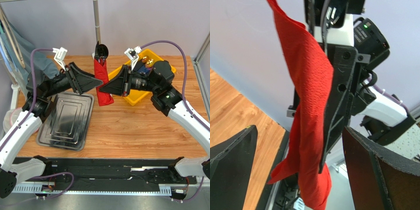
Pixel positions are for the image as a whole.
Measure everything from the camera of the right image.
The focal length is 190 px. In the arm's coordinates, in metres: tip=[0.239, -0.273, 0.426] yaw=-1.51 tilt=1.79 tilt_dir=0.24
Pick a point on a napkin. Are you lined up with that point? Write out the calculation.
Napkin: pixel (310, 88)
Going straight down, the gripper lands at: (299, 131)
Gap right in the picture ~ -0.017 m (as if seen from straight overhead; perspective puts the point's pixel right of the landing spot)
Gap up in the picture ~ 0.006 m
Picture right, in the arm's axes = (cos(yaw), sin(yaw)) = (cos(-1.51), sin(-1.51)) = (0.061, -0.998)
Picture up, in the arm's axes = (-sin(yaw), cos(yaw)) = (0.998, 0.061)
Move = gap right * picture right + gap up * picture up = -0.017 * (0.061, -0.998) + 0.006 * (0.998, 0.061) = (0.005, 0.017) m
Goal = tip + move = (0.239, -0.273) + (0.005, 0.017) = (0.244, -0.256) m
Distance to move = sqrt(0.005**2 + 0.017**2) = 0.018 m
Lined up (within 0.02 m)? 0.018 < 0.02, so yes
